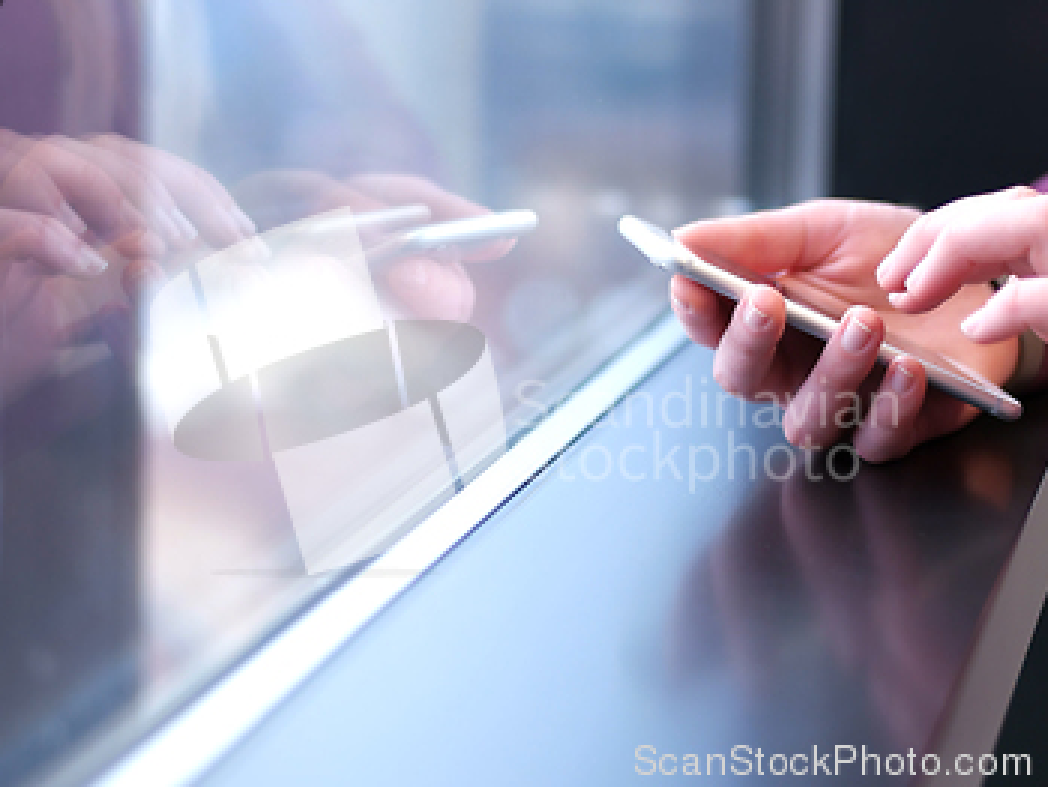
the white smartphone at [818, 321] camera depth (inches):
14.5
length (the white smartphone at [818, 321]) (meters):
0.135
